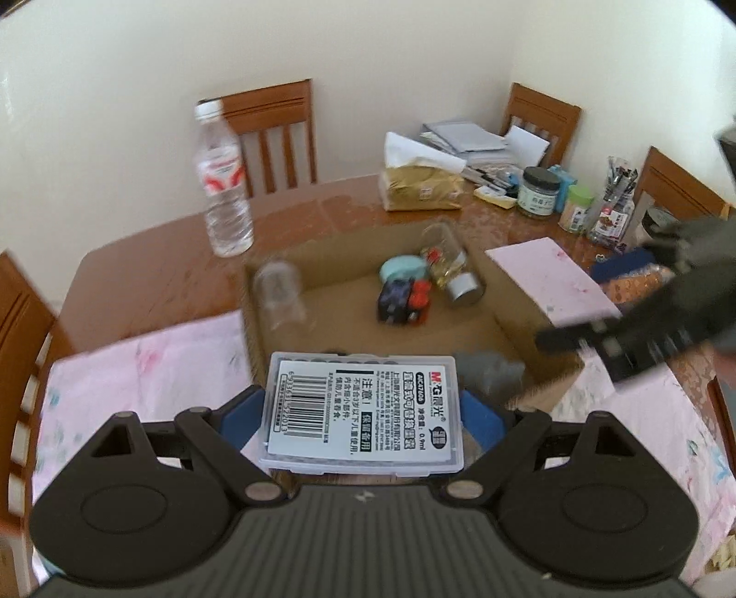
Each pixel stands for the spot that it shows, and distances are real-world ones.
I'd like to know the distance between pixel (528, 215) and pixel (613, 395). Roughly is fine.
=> 0.37 m
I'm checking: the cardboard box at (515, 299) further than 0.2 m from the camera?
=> yes
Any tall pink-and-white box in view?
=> no
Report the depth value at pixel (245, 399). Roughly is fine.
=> 0.12 m
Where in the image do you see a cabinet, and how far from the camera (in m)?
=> not in this picture
